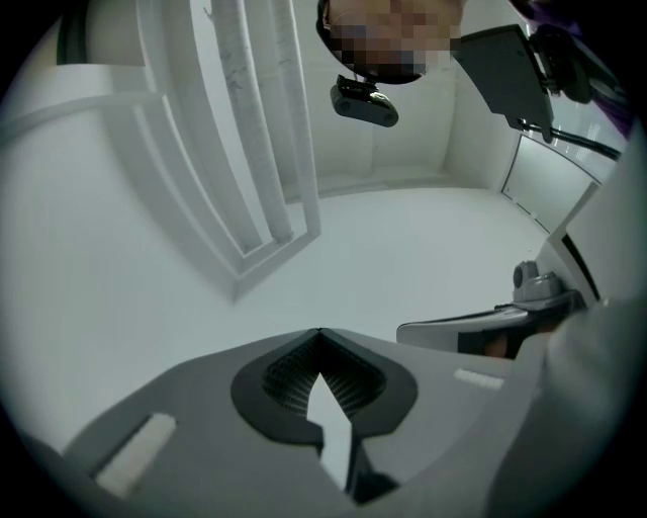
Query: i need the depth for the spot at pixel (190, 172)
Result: About 47.9 centimeters.
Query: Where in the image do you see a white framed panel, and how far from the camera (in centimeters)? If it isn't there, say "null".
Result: (253, 152), 56.4 centimeters
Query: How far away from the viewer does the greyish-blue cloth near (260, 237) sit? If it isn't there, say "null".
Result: null
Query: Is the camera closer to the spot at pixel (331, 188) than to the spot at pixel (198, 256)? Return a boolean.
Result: False
